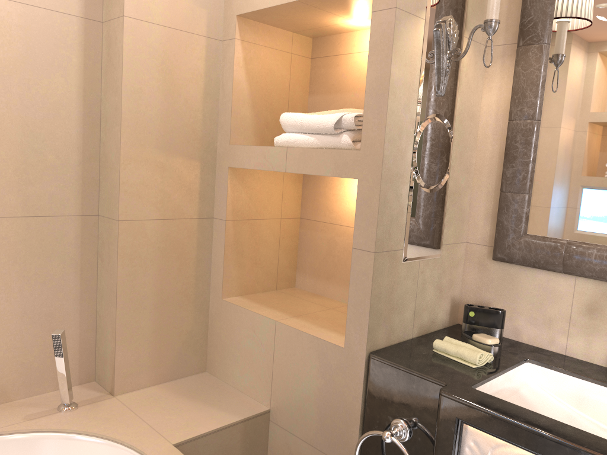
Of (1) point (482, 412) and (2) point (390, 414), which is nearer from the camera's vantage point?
(1) point (482, 412)

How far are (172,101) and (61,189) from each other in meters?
0.46

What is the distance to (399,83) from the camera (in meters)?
1.40

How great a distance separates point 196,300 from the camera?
196 cm

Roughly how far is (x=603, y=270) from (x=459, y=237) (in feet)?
1.43

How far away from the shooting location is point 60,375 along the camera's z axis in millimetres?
1616

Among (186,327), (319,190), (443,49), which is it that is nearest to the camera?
(443,49)

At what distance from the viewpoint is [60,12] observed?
1.64 meters

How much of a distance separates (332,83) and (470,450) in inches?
53.5

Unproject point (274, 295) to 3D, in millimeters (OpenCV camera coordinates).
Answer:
(-115, 265, 2052)

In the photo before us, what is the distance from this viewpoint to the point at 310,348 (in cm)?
162

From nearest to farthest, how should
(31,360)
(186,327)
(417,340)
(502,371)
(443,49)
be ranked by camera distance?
1. (502,371)
2. (443,49)
3. (417,340)
4. (31,360)
5. (186,327)

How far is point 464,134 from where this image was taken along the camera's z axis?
167 centimetres

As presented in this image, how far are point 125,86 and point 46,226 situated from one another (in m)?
0.52

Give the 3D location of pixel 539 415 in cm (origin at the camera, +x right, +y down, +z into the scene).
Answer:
(52, 41, 115)

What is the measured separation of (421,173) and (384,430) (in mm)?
725

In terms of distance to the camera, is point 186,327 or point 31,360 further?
point 186,327

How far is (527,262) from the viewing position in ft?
5.23

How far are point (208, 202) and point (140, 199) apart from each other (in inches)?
10.6

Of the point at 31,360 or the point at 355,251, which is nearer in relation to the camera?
the point at 355,251

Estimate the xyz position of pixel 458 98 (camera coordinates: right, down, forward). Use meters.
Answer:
(0.48, -0.40, 1.61)

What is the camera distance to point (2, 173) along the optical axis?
1585 mm

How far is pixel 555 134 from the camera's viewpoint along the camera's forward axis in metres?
1.54
